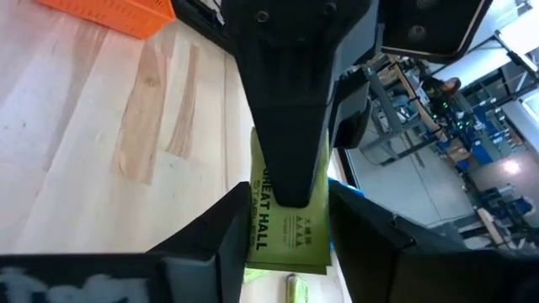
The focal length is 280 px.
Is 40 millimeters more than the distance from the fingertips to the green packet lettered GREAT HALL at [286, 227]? yep
